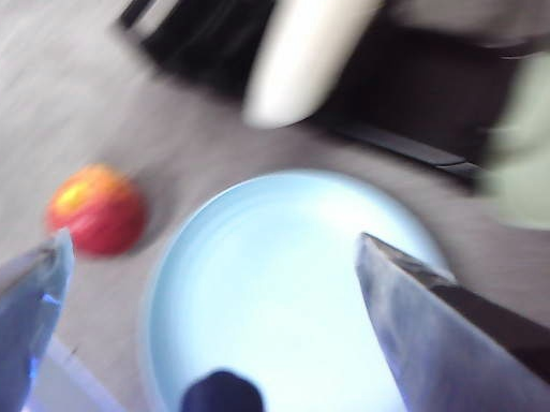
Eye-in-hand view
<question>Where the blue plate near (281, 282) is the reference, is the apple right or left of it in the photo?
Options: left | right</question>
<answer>left</answer>
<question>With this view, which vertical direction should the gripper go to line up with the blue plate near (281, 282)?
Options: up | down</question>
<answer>down</answer>
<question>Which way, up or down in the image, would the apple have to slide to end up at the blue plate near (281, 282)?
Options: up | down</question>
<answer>down</answer>
